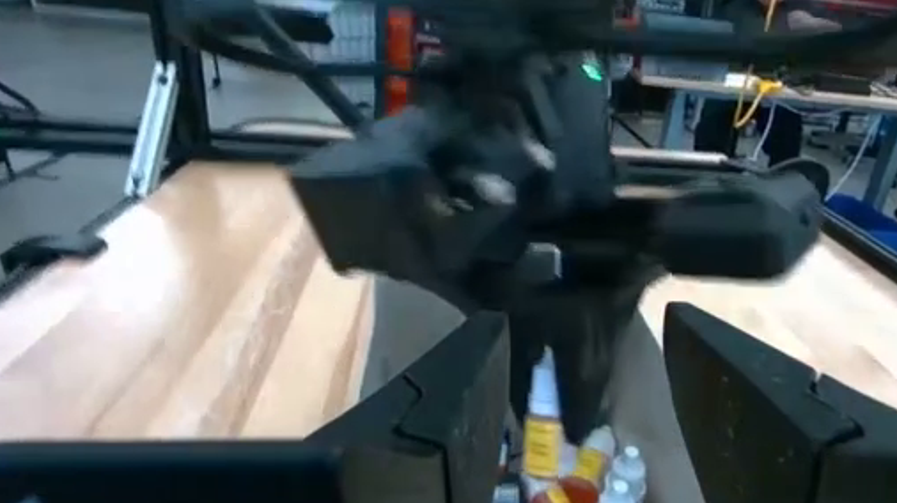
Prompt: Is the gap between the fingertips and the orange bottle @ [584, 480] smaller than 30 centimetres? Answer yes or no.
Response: yes

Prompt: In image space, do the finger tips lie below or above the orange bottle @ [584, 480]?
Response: above

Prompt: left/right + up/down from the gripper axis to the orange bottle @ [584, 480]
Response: 1.3 centimetres to the right / 14.9 centimetres down

